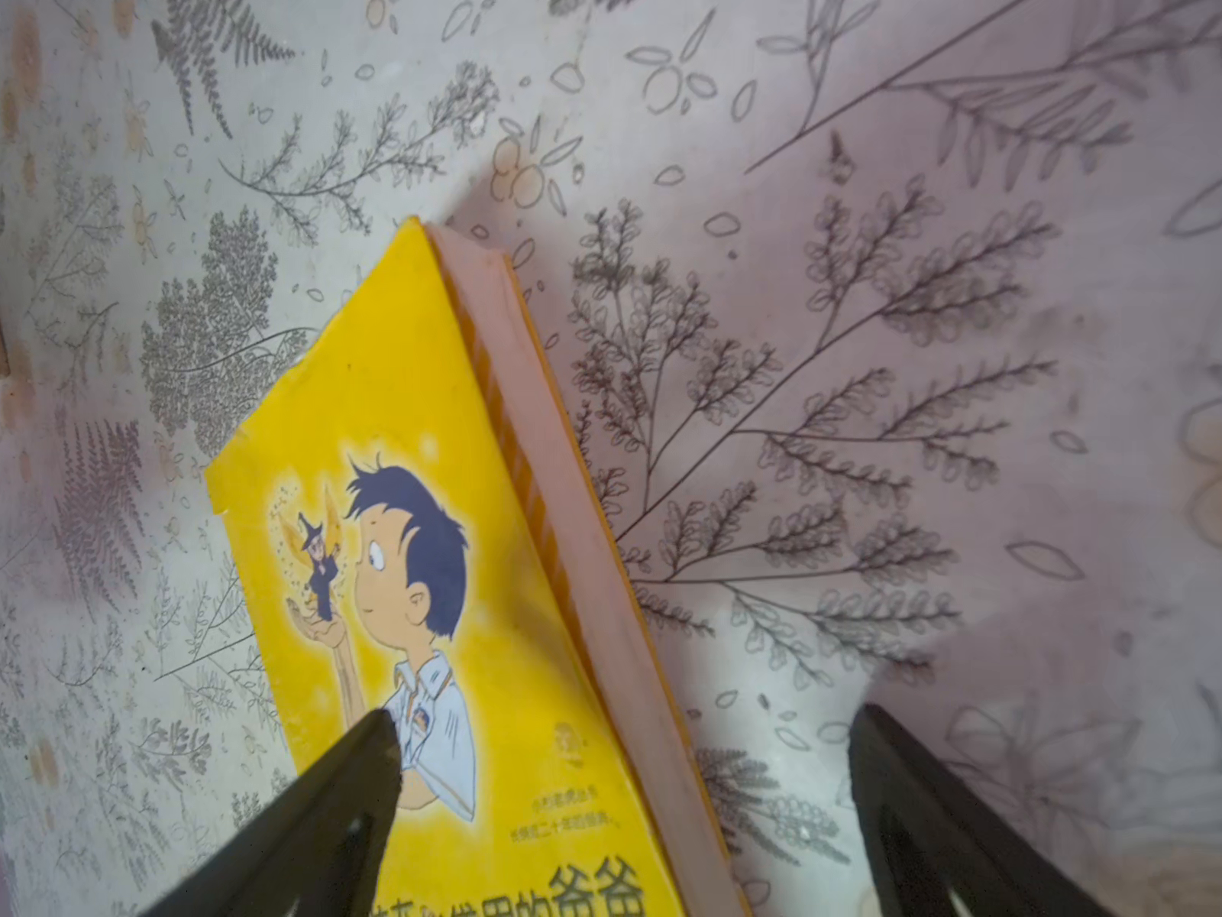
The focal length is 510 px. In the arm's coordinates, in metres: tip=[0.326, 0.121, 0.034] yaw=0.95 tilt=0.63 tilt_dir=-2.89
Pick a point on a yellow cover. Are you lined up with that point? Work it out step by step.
Yellow cover: pixel (360, 466)
Spot straight below the gripper: (657, 709)
Error right in the image ≈ -0.078 m
Error up in the image ≈ 0.044 m
Image right, in the arm's axes = (cos(yaw), sin(yaw)) = (cos(0.95), sin(0.95)) = (0.582, 0.813)
Image up, in the arm's axes = (-sin(yaw), cos(yaw)) = (-0.813, 0.582)
Move = error right × image right + error up × image up = -0.078 × (0.582, 0.813) + 0.044 × (-0.813, 0.582) = (-0.081, -0.038) m
Goal = tip + move = (0.326, 0.121) + (-0.081, -0.038) = (0.245, 0.083) m
Distance to move = √((-0.081)² + (-0.038)²) = 0.089 m
Lined up (within 0.02 m)? 0.089 ≥ 0.02, so no
